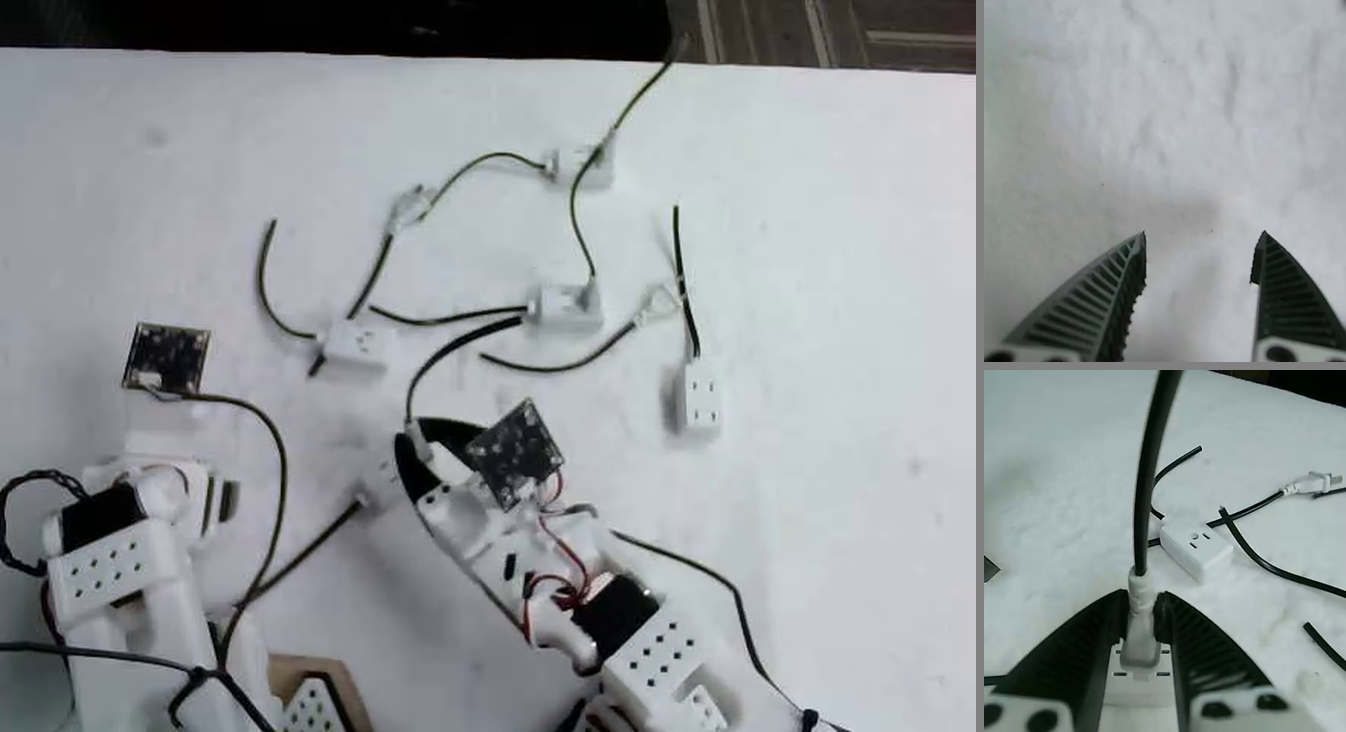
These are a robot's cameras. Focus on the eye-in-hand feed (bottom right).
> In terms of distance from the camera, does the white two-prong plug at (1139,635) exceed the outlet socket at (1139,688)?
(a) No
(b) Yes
(a) No
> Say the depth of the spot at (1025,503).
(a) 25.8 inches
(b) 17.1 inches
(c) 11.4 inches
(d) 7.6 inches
(c) 11.4 inches
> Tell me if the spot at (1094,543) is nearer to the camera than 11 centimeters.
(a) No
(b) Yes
(a) No
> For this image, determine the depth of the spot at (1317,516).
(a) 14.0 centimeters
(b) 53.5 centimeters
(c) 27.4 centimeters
(c) 27.4 centimeters
